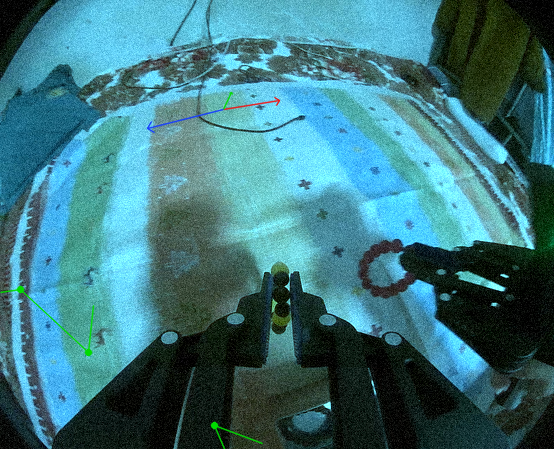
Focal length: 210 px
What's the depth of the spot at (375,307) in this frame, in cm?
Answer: 23.3 cm
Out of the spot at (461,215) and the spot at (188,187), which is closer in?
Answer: The spot at (188,187)
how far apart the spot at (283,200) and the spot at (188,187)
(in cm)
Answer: 13.9 cm
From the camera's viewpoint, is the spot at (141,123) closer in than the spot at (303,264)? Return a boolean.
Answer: False
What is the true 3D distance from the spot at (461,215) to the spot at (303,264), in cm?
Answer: 38.4 cm
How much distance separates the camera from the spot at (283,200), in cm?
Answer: 29.4 cm
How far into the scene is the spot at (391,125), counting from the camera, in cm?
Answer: 46.4 cm
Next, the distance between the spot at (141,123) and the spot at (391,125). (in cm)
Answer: 61.4 cm
